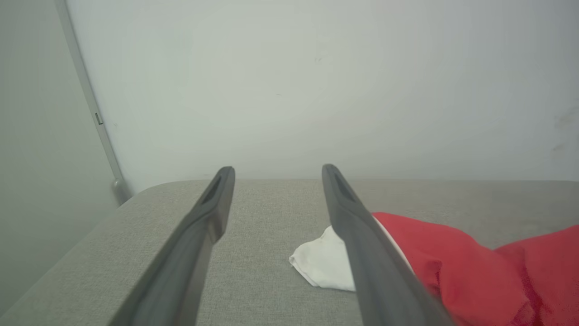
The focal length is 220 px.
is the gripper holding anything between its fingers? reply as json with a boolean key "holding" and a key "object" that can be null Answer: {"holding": false, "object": null}
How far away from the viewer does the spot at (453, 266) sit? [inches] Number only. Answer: 8.5
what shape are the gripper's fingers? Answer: they're long and narrow, slanting in towards each other at the tips.
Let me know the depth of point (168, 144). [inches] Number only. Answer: 26.6
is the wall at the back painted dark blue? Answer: no, it's whitish
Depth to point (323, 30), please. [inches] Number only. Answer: 21.2
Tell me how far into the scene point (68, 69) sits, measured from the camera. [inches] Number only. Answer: 21.3
